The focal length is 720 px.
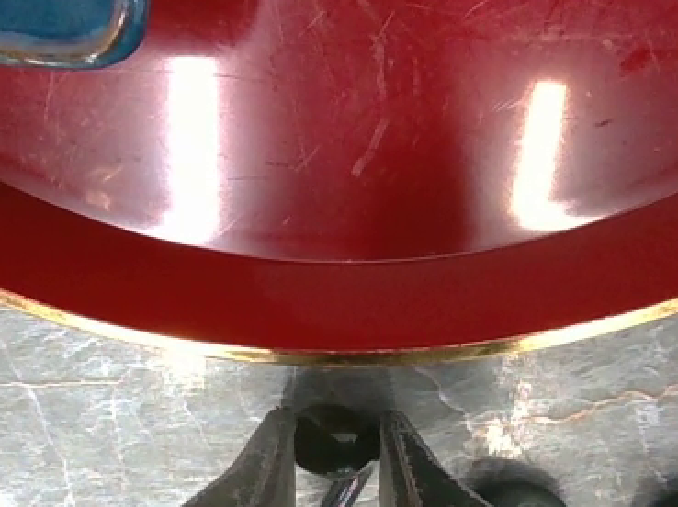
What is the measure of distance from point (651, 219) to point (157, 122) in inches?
3.50

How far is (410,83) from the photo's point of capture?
127mm

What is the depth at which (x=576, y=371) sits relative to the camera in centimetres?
14.3

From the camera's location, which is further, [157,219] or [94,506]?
[94,506]

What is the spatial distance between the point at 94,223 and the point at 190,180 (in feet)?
0.066

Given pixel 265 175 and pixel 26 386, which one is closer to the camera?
pixel 265 175

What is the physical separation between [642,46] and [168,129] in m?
0.083

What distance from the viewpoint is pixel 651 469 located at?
0.482 ft

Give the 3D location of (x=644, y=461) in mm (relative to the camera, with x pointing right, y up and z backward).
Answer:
(64, -44, -147)

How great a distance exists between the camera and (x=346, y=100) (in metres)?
0.129

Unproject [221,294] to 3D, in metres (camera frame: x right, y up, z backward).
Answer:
(-0.021, -0.007, -0.127)

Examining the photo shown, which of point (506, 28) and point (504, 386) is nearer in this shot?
point (506, 28)

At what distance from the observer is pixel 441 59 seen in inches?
4.94

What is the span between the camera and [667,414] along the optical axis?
0.470 ft

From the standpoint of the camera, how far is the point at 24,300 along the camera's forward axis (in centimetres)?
11.8

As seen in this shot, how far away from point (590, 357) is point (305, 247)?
0.061m

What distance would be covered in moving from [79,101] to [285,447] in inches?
2.85

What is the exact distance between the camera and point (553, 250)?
127 millimetres

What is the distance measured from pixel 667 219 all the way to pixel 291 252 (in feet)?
0.219

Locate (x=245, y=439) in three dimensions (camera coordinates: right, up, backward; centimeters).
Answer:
(-2.0, -4.0, -15.3)

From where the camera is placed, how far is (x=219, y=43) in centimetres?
12.8
